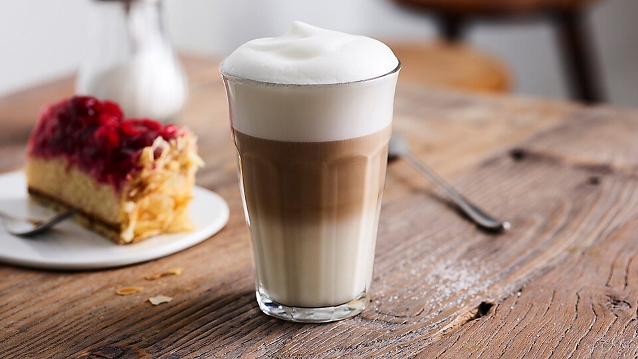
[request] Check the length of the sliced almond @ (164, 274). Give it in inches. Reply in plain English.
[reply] The true length of the sliced almond @ (164, 274), not its pixel size, is 0.8 inches.
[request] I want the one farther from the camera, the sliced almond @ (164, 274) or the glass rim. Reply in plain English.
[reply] Of the sliced almond @ (164, 274) and the glass rim, the one with the larger depth is the sliced almond.
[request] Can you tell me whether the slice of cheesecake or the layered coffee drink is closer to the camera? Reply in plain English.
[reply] Comparing the slice of cheesecake with the layered coffee drink, the nearer to the camera is the layered coffee drink.
